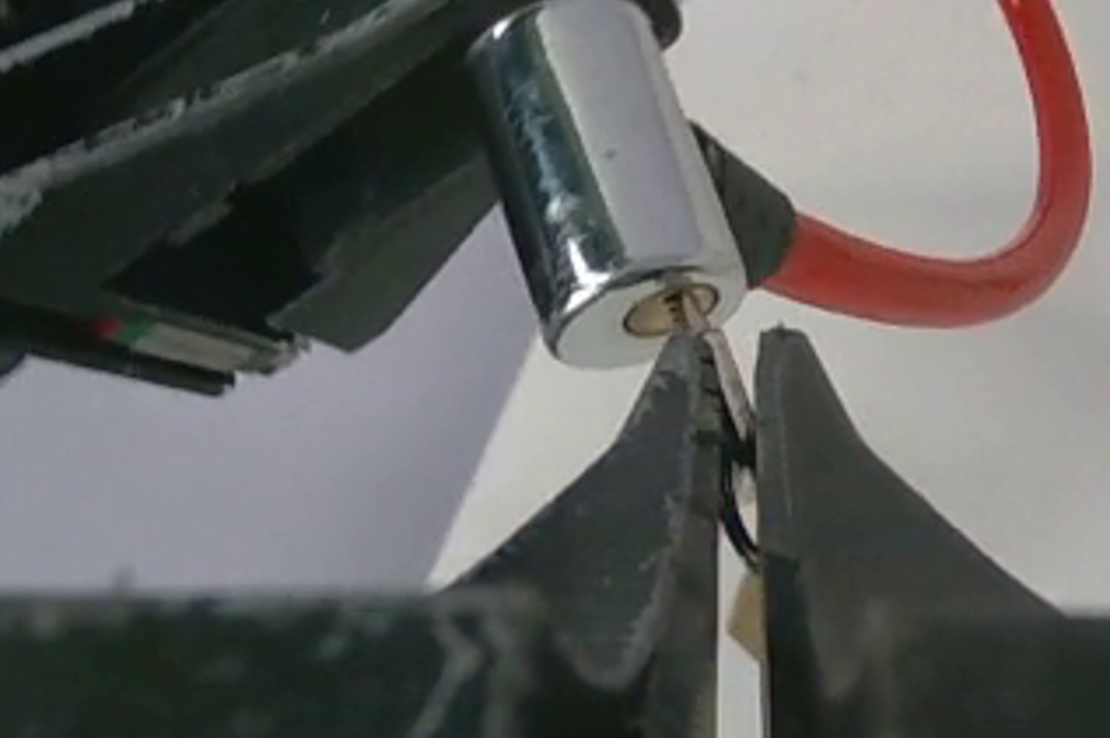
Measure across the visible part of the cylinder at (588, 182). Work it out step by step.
Physical size ≈ 2.4 cm
Edge pixels: (505, 210), (695, 147)
Apparent size = √((695 − 505)² + (210 − 147)²) = 200 px
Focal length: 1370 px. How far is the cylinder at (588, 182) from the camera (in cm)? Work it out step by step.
Depth = focal length × physical size ÷ apparent size = 1370 × 2.4 ÷ 200 = 16.4 cm
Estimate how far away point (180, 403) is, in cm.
72.9
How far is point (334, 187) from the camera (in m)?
0.20
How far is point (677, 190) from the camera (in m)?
0.16
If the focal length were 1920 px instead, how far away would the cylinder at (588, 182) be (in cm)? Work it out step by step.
Depth = focal length × physical size ÷ apparent size = 1920 × 2.4 ÷ 200 = 23.0 cm
